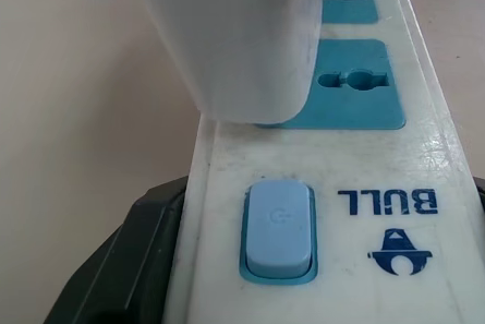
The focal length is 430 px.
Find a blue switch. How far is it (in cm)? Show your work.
Position in the image: (278, 240)
Opposite edges: (277, 180), (277, 284)
Size in the image = 284 − 180 = 104 px
True size ≈ 1.9 cm
Distance = focal length × true size / size in the image = 430 × 1.9 / 104 = 7.9 cm
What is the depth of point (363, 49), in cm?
11.0
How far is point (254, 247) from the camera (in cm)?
7.2
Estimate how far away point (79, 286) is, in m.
0.063
